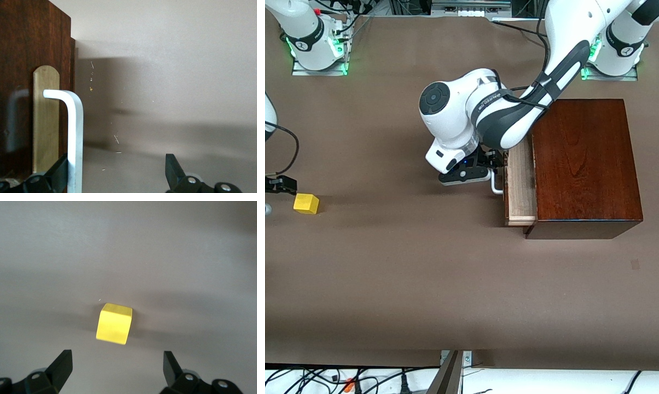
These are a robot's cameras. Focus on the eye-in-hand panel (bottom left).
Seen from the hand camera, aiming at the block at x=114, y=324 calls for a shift up.
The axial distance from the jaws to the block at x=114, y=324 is 80 millimeters.
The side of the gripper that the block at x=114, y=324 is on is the left.
